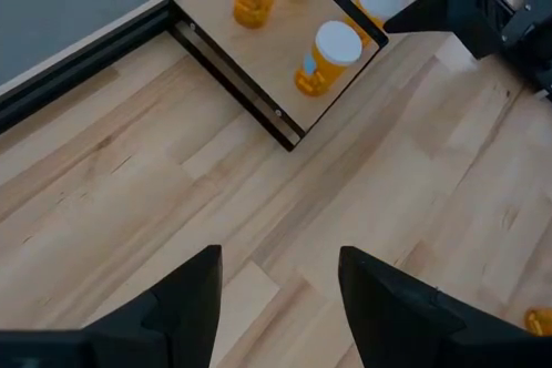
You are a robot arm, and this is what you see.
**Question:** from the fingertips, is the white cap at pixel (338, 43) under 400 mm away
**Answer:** yes

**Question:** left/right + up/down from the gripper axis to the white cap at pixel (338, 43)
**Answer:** 66 mm to the right; 81 mm up

